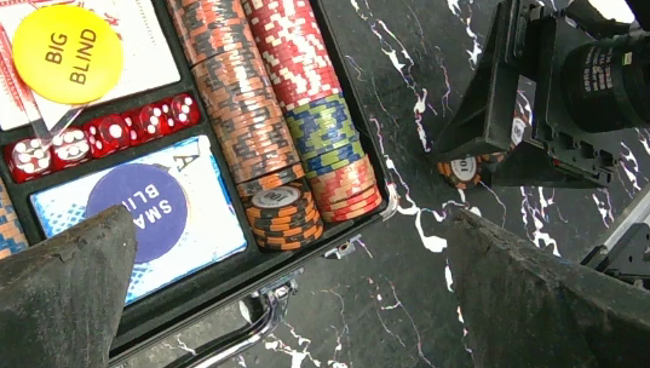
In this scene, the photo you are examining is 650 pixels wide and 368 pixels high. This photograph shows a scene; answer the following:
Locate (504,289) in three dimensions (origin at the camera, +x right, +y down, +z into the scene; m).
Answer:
(0.037, 0.022, 0.112)

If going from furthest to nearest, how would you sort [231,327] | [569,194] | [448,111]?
[569,194] > [448,111] > [231,327]

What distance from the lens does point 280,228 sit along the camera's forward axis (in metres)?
0.28

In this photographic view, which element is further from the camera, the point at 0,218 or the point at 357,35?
the point at 357,35

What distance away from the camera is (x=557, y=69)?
320 millimetres

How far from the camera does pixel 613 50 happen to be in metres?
0.30

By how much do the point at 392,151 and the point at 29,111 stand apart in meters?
0.24

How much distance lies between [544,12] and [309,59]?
15.4 cm

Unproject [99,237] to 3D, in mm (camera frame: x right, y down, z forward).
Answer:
(-53, 13, 120)

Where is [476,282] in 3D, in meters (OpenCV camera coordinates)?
(0.036, 0.024, 0.129)

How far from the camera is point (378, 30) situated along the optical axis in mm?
387

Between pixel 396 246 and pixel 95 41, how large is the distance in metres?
0.24

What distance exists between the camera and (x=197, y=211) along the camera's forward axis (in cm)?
27.0

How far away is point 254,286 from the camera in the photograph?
10.93 inches

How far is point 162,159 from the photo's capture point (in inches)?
10.38

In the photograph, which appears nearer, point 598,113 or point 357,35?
point 598,113

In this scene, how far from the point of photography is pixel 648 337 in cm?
6.8

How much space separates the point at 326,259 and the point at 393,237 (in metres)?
0.06

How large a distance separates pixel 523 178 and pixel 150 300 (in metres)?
0.28

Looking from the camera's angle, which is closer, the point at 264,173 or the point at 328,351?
the point at 264,173

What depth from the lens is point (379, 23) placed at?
15.27 inches

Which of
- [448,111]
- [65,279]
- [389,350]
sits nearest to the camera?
[65,279]

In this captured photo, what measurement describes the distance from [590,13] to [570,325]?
0.31 m
